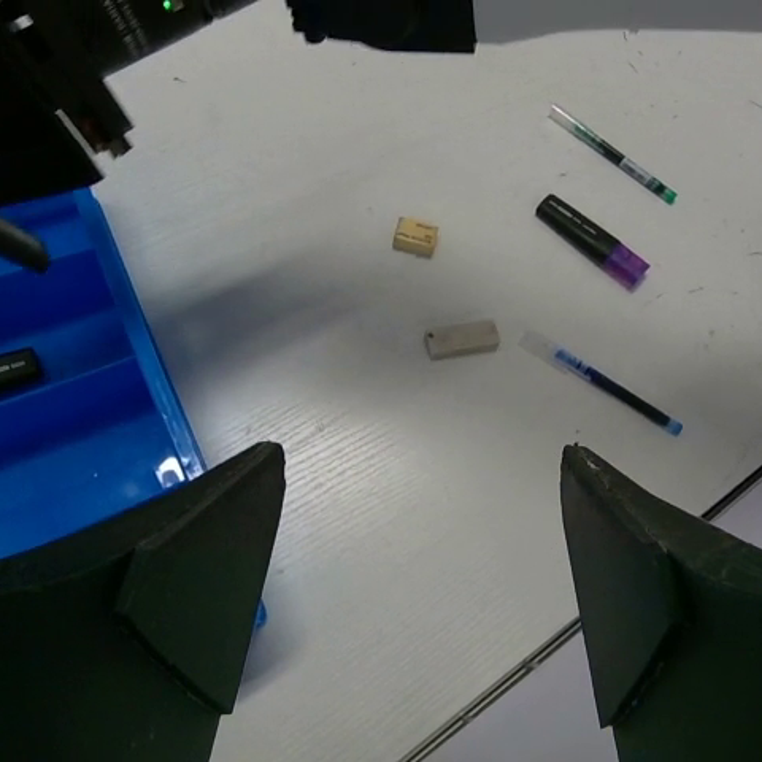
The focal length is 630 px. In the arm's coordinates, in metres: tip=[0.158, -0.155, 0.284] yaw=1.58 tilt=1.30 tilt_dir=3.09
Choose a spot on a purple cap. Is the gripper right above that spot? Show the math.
Purple cap: pixel (624, 265)
Where the gripper would land: (348, 579)
Gap right in the picture ≈ 0.208 m
Gap up in the picture ≈ 0.249 m
Picture right, in the arm's axes = (cos(yaw), sin(yaw)) = (cos(1.58), sin(1.58)) = (-0.009, 1.000)
Picture up, in the arm's axes = (-sin(yaw), cos(yaw)) = (-1.000, -0.009)
Move = gap right × picture right + gap up × picture up = 0.208 × (-0.009, 1.000) + 0.249 × (-1.000, -0.009) = (-0.251, 0.206) m
Goal = tip + move = (0.158, -0.155) + (-0.251, 0.206) = (-0.093, 0.051) m
Distance to move = √((-0.251)² + 0.206²) = 0.325 m
Lined up (within 0.02 m)? 0.325 ≥ 0.02, so no
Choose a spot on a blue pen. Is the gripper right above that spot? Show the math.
Blue pen: pixel (534, 342)
Where the gripper would land: (348, 579)
Gap right in the picture ≈ 0.132 m
Gap up in the picture ≈ 0.179 m
Picture right, in the arm's axes = (cos(yaw), sin(yaw)) = (cos(1.58), sin(1.58)) = (-0.009, 1.000)
Picture up, in the arm's axes = (-sin(yaw), cos(yaw)) = (-1.000, -0.009)
Move = gap right × picture right + gap up × picture up = 0.132 × (-0.009, 1.000) + 0.179 × (-1.000, -0.009) = (-0.180, 0.130) m
Goal = tip + move = (0.158, -0.155) + (-0.180, 0.130) = (-0.022, -0.025) m
Distance to move = √((-0.180)² + 0.130²) = 0.222 m
Lined up (within 0.02 m)? 0.222 ≥ 0.02, so no
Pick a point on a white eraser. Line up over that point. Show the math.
White eraser: pixel (470, 337)
Where the gripper would land: (348, 579)
Gap right in the picture ≈ 0.080 m
Gap up in the picture ≈ 0.174 m
Picture right, in the arm's axes = (cos(yaw), sin(yaw)) = (cos(1.58), sin(1.58)) = (-0.009, 1.000)
Picture up, in the arm's axes = (-sin(yaw), cos(yaw)) = (-1.000, -0.009)
Move = gap right × picture right + gap up × picture up = 0.080 × (-0.009, 1.000) + 0.174 × (-1.000, -0.009) = (-0.175, 0.078) m
Goal = tip + move = (0.158, -0.155) + (-0.175, 0.078) = (-0.017, -0.077) m
Distance to move = √((-0.175)² + 0.078²) = 0.192 m
Already lined up (within 0.02 m)? 0.192 ≥ 0.02, so no
